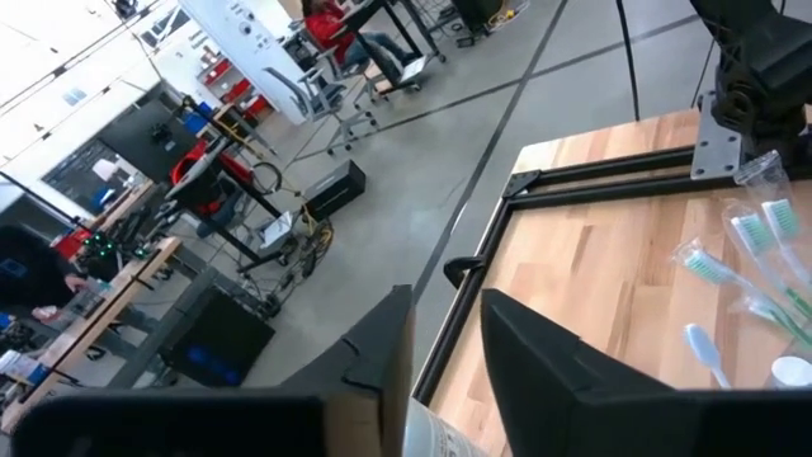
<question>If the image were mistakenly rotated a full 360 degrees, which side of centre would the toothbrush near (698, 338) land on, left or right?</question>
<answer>right</answer>
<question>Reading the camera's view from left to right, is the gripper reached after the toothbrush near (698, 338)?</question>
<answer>no</answer>
